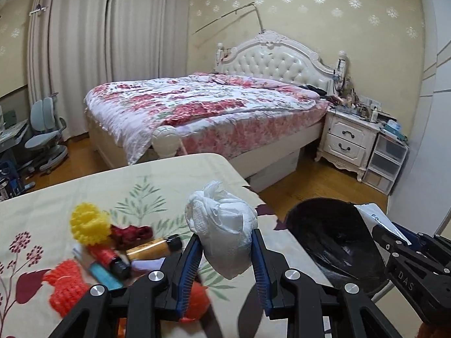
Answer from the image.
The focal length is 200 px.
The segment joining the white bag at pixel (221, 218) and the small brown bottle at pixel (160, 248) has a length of 142 millimetres.
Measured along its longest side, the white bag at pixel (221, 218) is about 57 millimetres.
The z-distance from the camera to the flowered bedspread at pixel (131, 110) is 825 millimetres.
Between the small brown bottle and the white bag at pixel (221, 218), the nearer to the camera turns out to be the white bag.
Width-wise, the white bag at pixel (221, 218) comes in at 37 millimetres.
